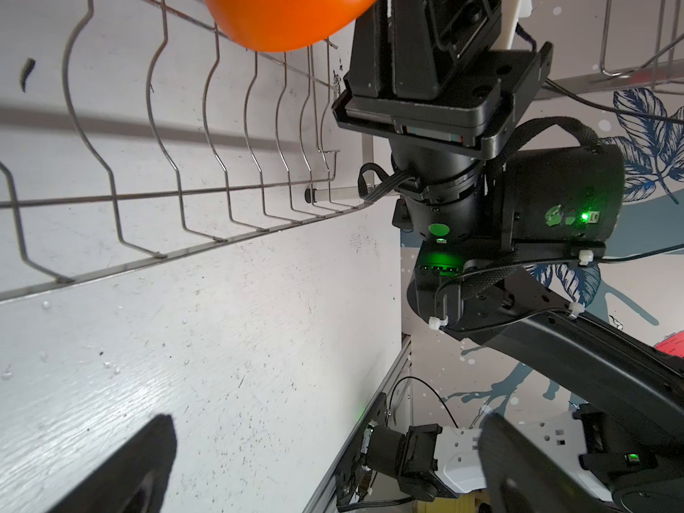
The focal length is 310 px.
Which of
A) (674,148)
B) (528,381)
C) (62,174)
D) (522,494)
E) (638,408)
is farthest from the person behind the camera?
(528,381)

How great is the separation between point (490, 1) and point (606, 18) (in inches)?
23.52

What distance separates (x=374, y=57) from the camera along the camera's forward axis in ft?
0.486

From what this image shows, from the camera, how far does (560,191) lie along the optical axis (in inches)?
7.65

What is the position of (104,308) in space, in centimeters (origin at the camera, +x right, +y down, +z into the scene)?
(-13.9, 2.8, 17.8)

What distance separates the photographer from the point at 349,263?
47.9cm

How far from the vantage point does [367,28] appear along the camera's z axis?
0.142 meters

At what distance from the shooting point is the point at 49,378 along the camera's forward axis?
0.157 metres

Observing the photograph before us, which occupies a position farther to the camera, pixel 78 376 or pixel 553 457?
pixel 553 457

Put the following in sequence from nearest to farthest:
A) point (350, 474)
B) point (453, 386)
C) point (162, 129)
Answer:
point (162, 129) → point (350, 474) → point (453, 386)

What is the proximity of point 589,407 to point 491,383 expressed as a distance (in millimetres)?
441

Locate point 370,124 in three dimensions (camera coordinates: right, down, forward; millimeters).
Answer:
(16, -73, 186)

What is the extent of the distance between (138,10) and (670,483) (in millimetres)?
498

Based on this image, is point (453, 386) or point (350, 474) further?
point (453, 386)

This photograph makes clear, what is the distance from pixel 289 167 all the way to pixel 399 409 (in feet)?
2.042

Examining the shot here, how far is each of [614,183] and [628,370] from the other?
0.153 m

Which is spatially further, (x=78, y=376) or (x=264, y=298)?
(x=264, y=298)

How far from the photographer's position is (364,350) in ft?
1.804

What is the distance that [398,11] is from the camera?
0.129m

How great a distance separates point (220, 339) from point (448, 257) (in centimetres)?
19.4

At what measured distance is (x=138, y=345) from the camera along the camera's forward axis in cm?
19.7

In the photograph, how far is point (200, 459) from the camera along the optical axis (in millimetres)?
249

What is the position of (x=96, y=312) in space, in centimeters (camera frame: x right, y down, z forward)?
(-14.2, 3.0, 17.4)
